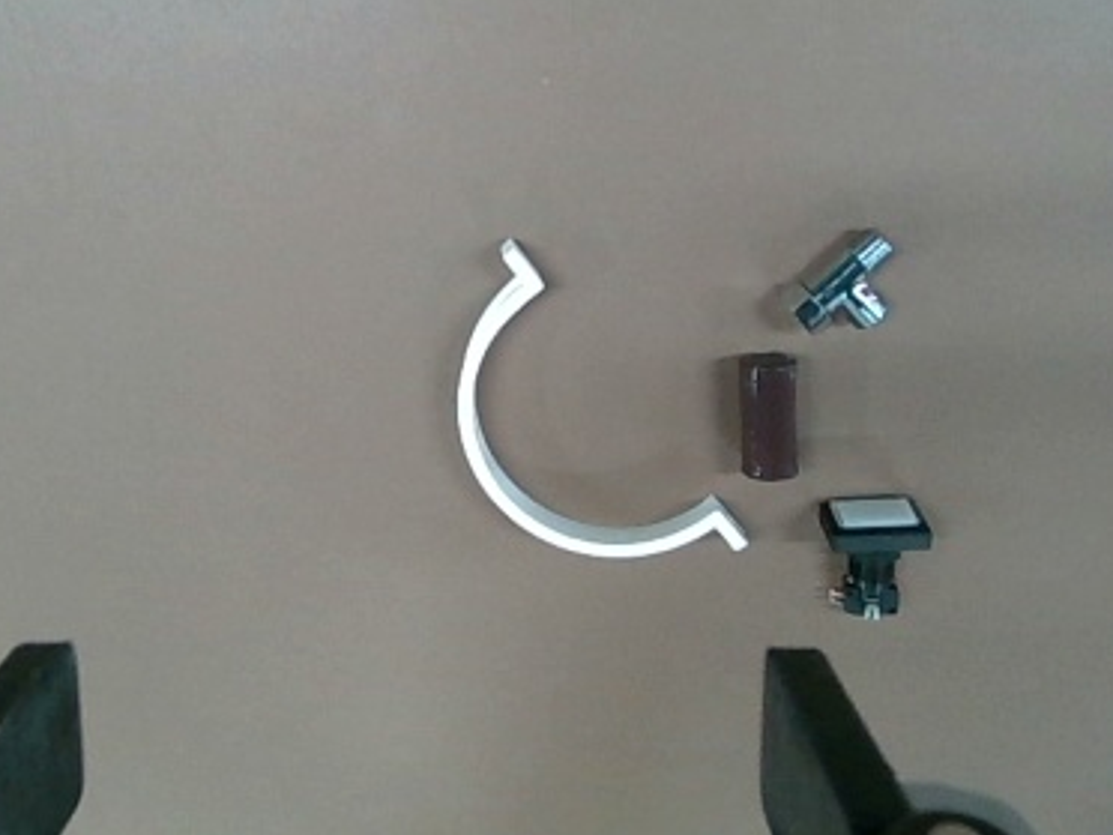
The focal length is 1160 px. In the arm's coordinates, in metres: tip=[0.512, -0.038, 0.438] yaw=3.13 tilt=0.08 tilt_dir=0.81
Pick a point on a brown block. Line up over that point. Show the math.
Brown block: at (770, 414)
Going straight down, the gripper lands at: (519, 277)
Error right in the image ≈ 0.125 m
Error up in the image ≈ -0.070 m
Image right, in the arm's axes = (cos(yaw), sin(yaw)) = (cos(3.13), sin(3.13)) = (-1.000, 0.012)
Image up, in the arm's axes = (-sin(yaw), cos(yaw)) = (-0.012, -1.000)
Move = error right · image right + error up · image up = 0.125 · (-1.000, 0.012) + (-0.070) · (-0.012, -1.000) = (-0.124, 0.072) m
New position = tip + move = (0.512, -0.038) + (-0.124, 0.072) = (0.388, 0.034) m
Distance to move = √((-0.124)² + 0.072²) = 0.143 m
Lined up before the move (within 0.02 m)? 0.143 ≥ 0.02, so no
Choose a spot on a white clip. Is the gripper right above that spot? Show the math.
White clip: at (474, 405)
Going straight down, the gripper lands at: (519, 277)
Error right in the image ≈ -0.025 m
Error up in the image ≈ -0.070 m
Image right, in the arm's axes = (cos(yaw), sin(yaw)) = (cos(3.13), sin(3.13)) = (-1.000, 0.012)
Image up, in the arm's axes = (-sin(yaw), cos(yaw)) = (-0.012, -1.000)
Move = error right · image right + error up · image up = -0.025 · (-1.000, 0.012) + (-0.070) · (-0.012, -1.000) = (0.026, 0.070) m
New position = tip + move = (0.512, -0.038) + (0.026, 0.070) = (0.538, 0.032) m
Distance to move = √(0.026² + 0.070²) = 0.075 m
Lined up (within 0.02 m)? 0.075 ≥ 0.02, so no
